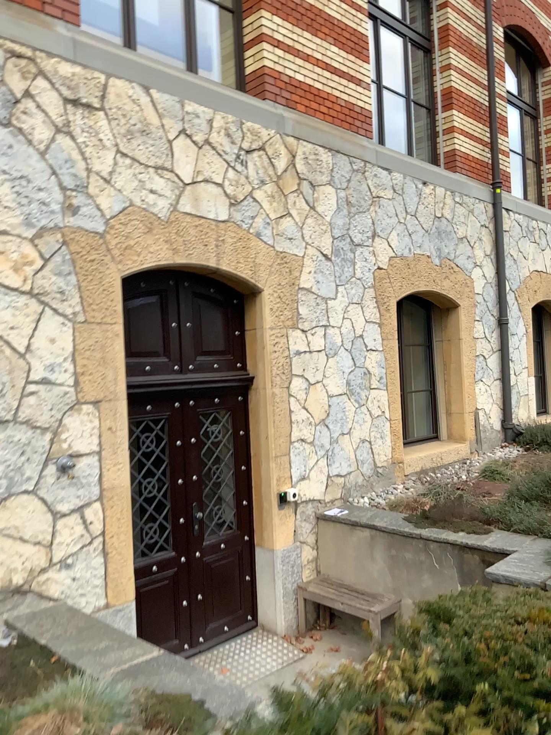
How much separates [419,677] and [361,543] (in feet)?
12.5

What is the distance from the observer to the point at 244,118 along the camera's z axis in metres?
4.88

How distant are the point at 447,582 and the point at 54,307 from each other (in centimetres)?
332

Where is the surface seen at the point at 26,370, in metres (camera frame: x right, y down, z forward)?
(-1.46, 0.06, 3.58)

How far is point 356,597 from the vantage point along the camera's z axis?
4.82 m

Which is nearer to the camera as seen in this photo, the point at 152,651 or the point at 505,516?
the point at 152,651

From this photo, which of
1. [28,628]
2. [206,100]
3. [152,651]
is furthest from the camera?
[206,100]

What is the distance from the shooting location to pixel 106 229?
3.99 m

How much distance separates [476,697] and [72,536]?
3.02 metres

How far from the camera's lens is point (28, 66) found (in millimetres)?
3648

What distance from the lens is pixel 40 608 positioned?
3.28m

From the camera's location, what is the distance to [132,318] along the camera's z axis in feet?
14.2

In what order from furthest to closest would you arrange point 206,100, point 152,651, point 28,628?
point 206,100
point 28,628
point 152,651

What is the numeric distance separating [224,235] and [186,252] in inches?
15.5

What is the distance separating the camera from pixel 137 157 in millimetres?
4188

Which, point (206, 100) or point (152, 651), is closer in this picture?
point (152, 651)

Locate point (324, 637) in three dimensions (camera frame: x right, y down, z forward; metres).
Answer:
(0.39, 2.15, 4.72)

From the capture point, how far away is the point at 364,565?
4961 millimetres

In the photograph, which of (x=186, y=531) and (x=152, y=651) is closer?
(x=152, y=651)

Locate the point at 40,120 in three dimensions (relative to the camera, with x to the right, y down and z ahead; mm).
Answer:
(-1421, -1450, 3697)

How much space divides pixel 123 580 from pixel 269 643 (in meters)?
1.52

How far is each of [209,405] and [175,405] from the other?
35cm

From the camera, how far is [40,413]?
362cm
